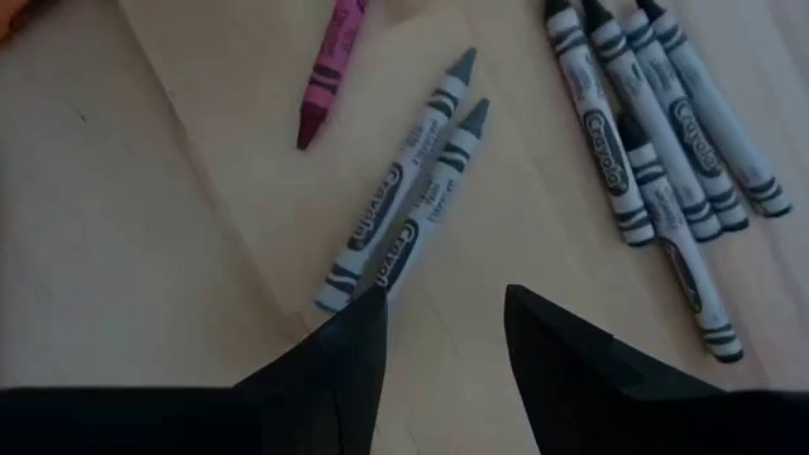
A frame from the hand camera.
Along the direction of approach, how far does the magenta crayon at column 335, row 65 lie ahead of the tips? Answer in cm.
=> Approximately 3.4 centimeters.
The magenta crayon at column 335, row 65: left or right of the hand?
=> Left.
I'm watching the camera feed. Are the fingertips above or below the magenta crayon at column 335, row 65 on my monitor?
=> Below.
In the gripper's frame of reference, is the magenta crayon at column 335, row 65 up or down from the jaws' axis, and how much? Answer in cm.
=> 5.8 centimeters up.
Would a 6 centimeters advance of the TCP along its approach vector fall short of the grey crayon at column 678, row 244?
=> Nope.
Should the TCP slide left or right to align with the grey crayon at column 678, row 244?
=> Right.
